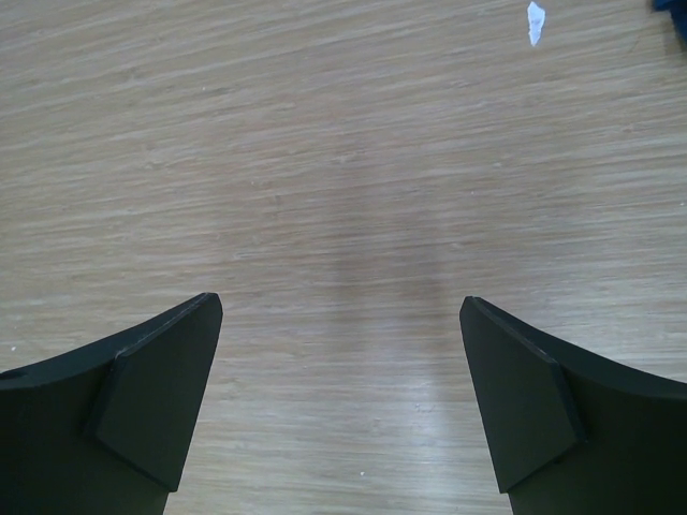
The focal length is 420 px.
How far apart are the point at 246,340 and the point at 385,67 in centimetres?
21.7

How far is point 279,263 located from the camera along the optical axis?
0.985 ft

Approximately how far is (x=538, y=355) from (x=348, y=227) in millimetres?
205

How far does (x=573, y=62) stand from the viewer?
0.259 m

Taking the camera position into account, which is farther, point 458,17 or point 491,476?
point 458,17

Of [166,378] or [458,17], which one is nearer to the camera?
[166,378]

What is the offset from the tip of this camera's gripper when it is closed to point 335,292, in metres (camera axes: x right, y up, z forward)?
(-0.004, -0.006, 0.139)

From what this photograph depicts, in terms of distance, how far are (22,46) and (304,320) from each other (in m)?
0.368

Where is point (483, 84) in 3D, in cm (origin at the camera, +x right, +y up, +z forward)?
(9.0, 11.3, 27.3)

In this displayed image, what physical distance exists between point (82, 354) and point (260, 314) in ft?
0.697

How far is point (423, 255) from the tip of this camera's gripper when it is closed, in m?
0.138

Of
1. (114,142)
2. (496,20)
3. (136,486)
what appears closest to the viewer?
(136,486)

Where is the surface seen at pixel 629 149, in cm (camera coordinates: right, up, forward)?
(16.9, 6.4, 24.8)

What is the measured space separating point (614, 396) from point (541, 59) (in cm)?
26.0

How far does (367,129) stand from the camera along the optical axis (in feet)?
0.953

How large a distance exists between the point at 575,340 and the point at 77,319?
1.212 feet

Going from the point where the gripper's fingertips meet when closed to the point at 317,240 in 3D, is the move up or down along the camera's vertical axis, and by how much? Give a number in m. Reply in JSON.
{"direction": "up", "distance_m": 0.029}

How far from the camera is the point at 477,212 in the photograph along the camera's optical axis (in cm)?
26.8

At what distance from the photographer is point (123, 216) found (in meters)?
0.338

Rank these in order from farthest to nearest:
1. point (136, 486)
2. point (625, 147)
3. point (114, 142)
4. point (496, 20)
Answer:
point (114, 142) → point (496, 20) → point (625, 147) → point (136, 486)

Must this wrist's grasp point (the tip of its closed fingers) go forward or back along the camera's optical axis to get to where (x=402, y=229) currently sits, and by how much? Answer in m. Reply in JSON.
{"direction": "forward", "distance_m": 0.130}

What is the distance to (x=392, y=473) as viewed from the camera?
0.269 m

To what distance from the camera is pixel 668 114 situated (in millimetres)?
244

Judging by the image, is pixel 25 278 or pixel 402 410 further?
pixel 25 278

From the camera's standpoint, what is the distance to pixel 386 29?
293 mm

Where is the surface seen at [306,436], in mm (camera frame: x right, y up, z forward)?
(-26, -122, 286)

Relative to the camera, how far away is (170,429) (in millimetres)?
110
